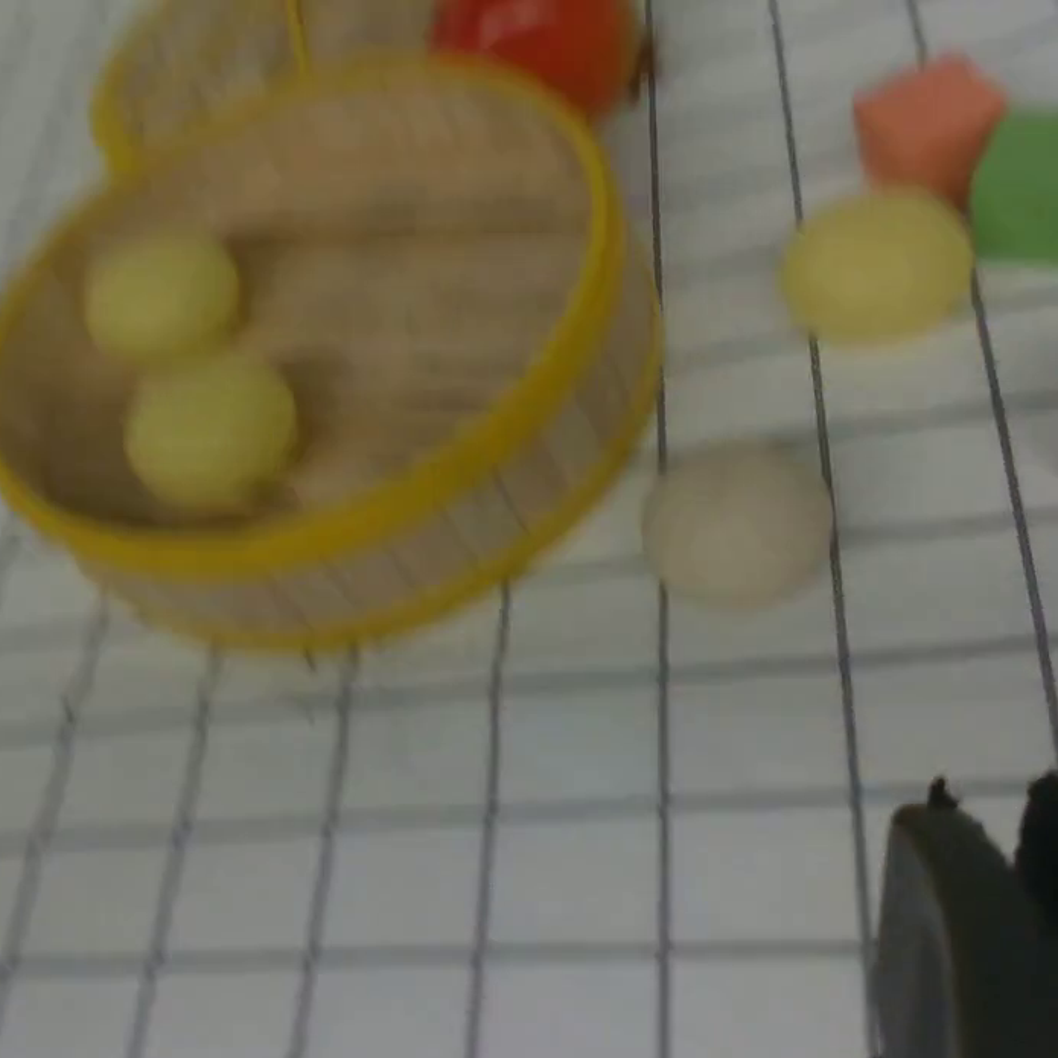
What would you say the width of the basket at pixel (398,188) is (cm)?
About 20.1 cm across.

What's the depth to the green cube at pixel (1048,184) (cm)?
Depth: 38.9 cm.

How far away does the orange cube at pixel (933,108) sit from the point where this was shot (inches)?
Close to 16.6 in.

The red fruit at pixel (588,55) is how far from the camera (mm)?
483 mm from the camera.

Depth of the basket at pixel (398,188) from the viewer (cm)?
I'd say 49.2 cm.

